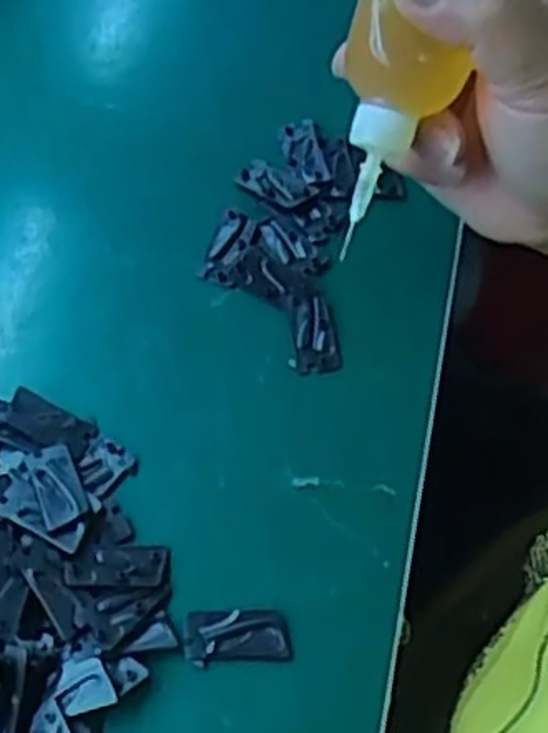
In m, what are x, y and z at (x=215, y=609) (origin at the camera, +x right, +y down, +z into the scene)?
(-0.020, 0.084, 0.341)

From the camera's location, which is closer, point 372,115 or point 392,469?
point 372,115

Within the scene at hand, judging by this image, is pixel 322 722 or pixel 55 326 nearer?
pixel 322 722

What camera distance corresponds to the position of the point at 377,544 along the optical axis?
1.163ft

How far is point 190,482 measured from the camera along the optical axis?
0.363 meters

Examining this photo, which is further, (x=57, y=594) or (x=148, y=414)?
(x=148, y=414)

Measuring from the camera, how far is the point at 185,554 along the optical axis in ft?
1.149

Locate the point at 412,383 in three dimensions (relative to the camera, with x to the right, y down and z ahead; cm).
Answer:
(5.2, 0.7, 38.4)

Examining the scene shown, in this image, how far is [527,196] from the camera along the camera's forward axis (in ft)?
1.130

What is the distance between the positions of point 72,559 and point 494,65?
0.208 meters

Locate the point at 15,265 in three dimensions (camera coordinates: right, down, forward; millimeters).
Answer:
(-106, -42, 409)

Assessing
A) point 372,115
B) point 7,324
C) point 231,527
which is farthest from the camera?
point 7,324

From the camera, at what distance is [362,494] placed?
362mm

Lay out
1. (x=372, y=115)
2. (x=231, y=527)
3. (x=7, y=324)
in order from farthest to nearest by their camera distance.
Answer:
(x=7, y=324) → (x=231, y=527) → (x=372, y=115)

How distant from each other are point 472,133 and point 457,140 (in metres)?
0.011

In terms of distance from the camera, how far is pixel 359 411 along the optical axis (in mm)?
379

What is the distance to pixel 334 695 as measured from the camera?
331mm

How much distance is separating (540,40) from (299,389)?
0.147 metres

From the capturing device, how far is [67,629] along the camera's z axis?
0.327 m

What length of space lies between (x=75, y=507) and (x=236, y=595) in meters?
0.064

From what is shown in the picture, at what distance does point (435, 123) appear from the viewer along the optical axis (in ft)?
1.088

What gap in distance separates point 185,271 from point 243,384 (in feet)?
0.186

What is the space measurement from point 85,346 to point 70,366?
1.1cm
